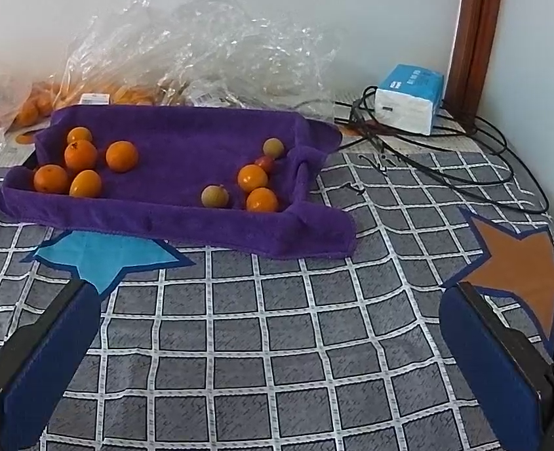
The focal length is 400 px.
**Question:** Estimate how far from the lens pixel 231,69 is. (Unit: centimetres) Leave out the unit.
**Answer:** 56.7

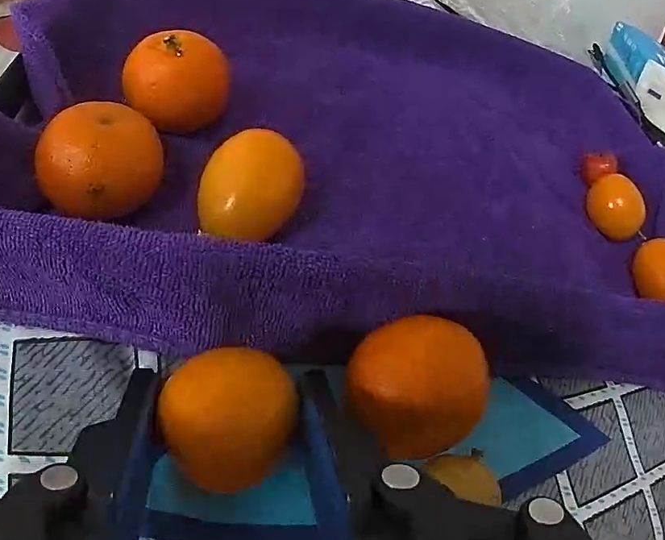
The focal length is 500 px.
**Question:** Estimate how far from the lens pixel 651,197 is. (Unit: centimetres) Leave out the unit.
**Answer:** 24.0

